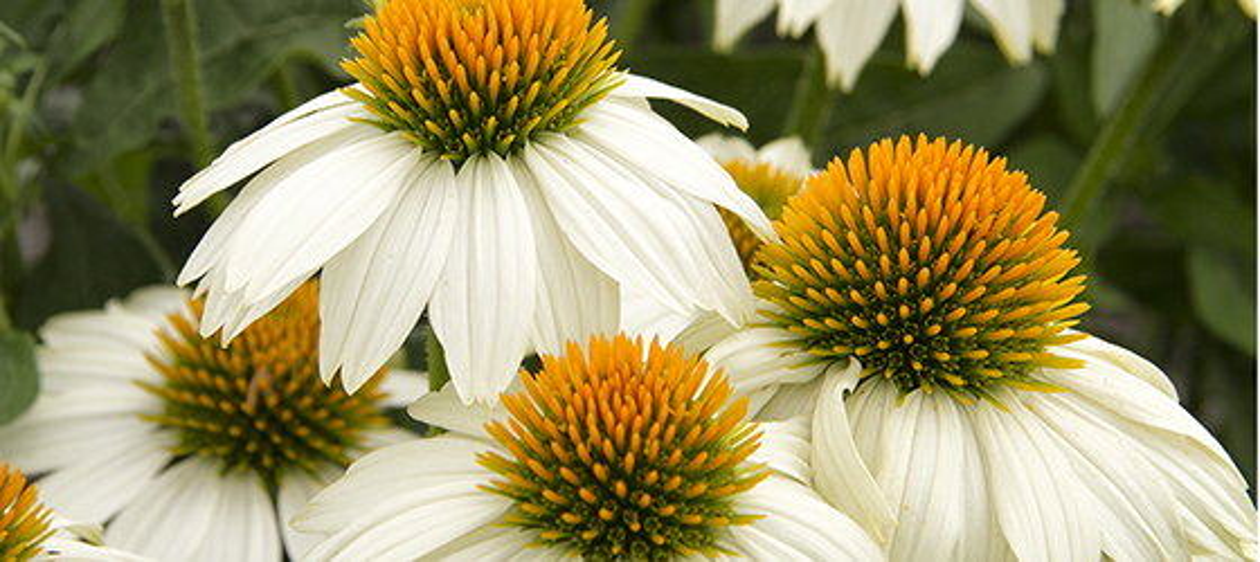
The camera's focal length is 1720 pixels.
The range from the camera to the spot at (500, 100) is 20.3 cm.
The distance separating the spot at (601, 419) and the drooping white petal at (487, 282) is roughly 2.0 cm.
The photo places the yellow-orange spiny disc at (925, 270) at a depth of 19.9 cm.
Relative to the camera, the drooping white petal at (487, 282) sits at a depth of 18.9 cm.
